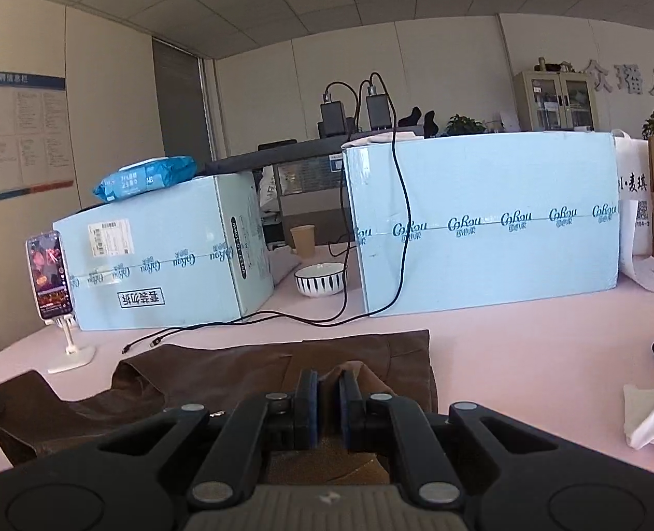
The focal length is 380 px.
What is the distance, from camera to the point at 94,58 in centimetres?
218.0

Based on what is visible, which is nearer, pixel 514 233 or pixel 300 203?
pixel 514 233

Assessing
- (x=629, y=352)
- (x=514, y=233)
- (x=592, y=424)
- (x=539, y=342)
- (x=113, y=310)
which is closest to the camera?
(x=592, y=424)

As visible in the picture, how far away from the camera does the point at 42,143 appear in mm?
1805

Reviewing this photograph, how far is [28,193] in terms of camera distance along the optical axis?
1.72 m

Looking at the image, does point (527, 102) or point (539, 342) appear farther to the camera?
point (527, 102)

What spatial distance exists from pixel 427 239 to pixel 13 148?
2.26m

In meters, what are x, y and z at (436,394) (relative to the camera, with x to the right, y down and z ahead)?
(0.119, 0.140, 0.396)

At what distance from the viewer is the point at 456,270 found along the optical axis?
59.9 cm

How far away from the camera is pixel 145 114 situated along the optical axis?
2877mm

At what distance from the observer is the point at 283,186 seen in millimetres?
2653

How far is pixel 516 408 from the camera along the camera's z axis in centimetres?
34.3

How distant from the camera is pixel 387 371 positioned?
1.398 feet

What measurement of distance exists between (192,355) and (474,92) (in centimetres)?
414.5

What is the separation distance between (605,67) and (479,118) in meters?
1.86

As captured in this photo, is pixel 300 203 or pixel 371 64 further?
pixel 371 64

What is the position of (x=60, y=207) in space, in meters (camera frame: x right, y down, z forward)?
(-1.642, -0.376, 1.974)

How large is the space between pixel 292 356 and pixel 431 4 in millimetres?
4071

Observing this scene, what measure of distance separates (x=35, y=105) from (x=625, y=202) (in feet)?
8.93

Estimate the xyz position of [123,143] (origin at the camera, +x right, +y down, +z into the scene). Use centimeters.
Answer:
(-157.1, -96.2, 261.4)

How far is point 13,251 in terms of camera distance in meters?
1.60

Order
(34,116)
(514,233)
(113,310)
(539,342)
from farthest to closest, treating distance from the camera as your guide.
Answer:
(34,116) > (113,310) > (514,233) > (539,342)

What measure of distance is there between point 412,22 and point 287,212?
2.77 m
